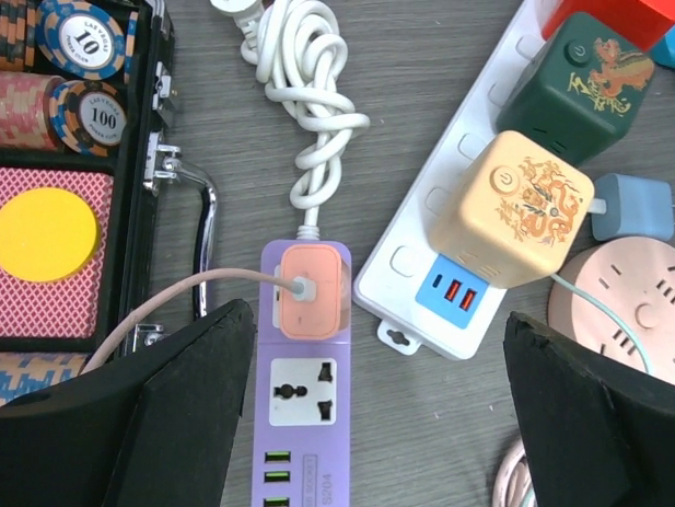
Which way along the image's horizontal axis does the white power strip located at (400, 265) need to go to meet the green cube located at (578, 95)? Reply with left or right.
right
Can you tell if your hand is to the right of the purple power strip located at (301, 476)?
yes
Moving forward 20 cm, would the gripper's fingertips stop short of the white power strip located at (400, 265)?
no
